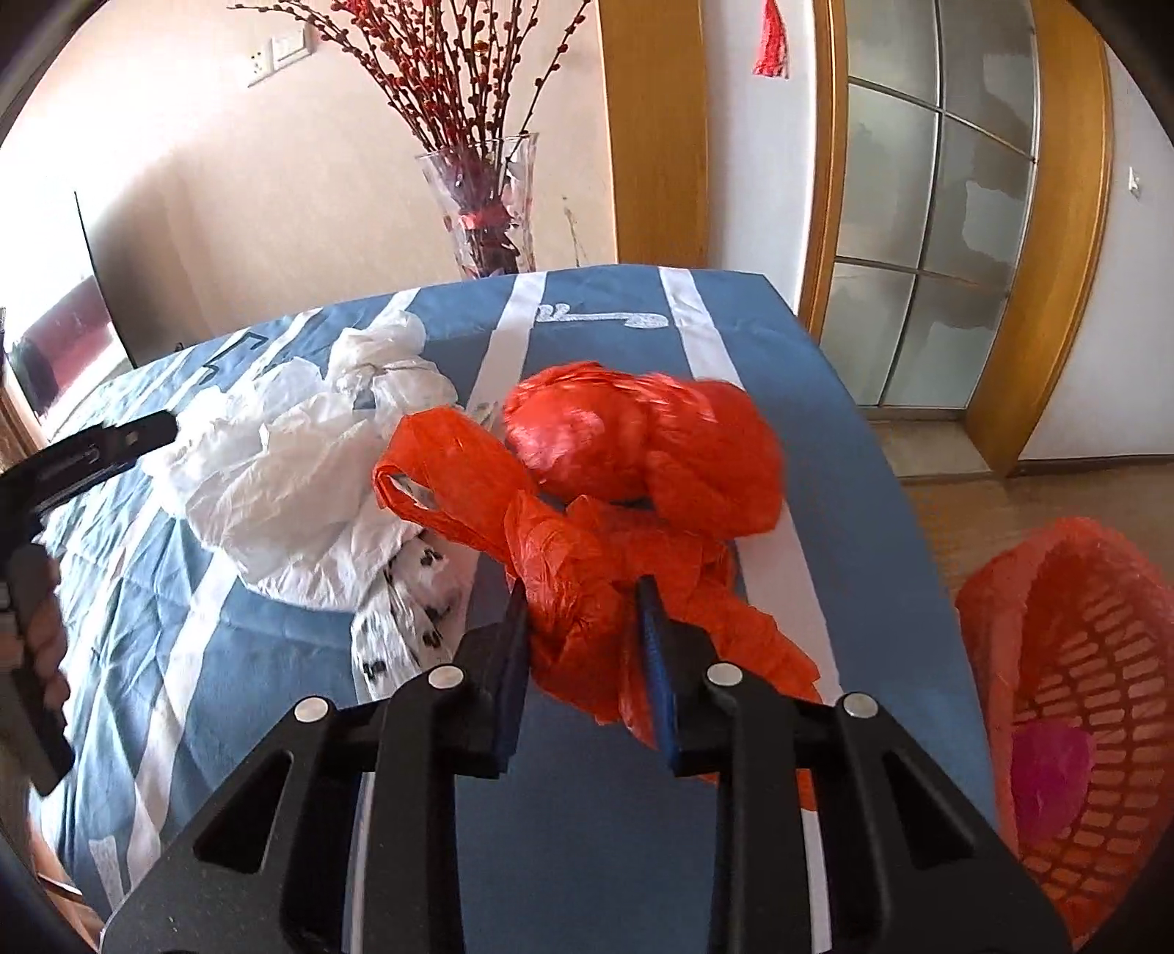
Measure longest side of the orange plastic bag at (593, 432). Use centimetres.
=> At its longest, the orange plastic bag at (593, 432) measures roughly 11.1cm.
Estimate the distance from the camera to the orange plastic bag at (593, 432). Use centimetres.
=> The picture puts the orange plastic bag at (593, 432) at a depth of 16.2cm.
